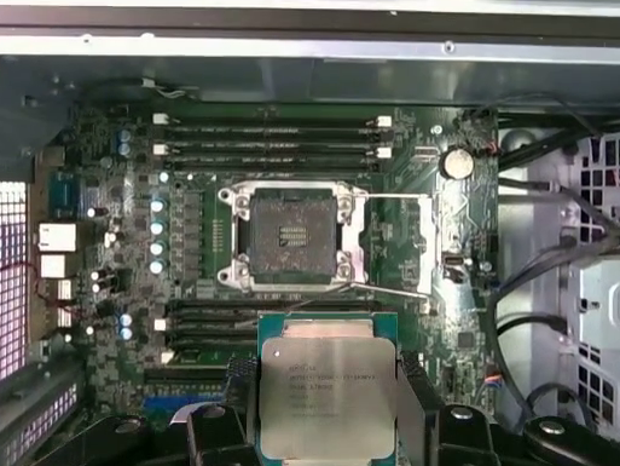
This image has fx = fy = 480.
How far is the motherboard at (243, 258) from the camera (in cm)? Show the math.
Physical size ≈ 28.3 cm
Edge pixels: (85, 260), (495, 255)
Size in the image = √((495 − 85)² + (260 − 255)²) = 410 px
Distance = focal length × physical size ÷ size in the image = 480 × 28.3 ÷ 410 = 33.1 cm
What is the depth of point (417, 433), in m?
0.12
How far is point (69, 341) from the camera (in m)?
0.32
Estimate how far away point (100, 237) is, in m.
0.33
